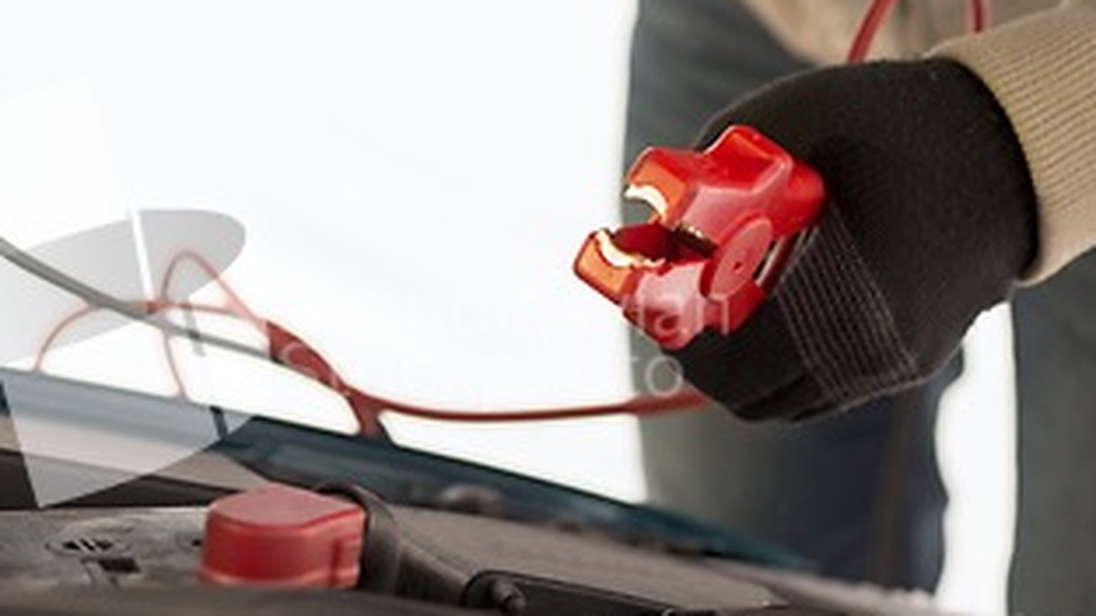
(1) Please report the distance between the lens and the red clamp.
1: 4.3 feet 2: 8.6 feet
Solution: 1
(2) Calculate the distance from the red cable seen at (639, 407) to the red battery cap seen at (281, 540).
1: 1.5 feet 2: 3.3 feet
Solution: 1
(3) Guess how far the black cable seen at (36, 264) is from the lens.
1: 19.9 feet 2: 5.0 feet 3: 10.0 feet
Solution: 2
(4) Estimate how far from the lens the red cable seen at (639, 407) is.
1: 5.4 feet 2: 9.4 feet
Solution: 1
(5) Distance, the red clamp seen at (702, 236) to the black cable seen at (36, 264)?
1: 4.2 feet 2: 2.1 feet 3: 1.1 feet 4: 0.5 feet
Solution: 3
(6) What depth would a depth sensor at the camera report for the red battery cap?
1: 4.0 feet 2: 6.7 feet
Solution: 1
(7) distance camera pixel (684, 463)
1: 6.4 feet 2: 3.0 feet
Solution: 1
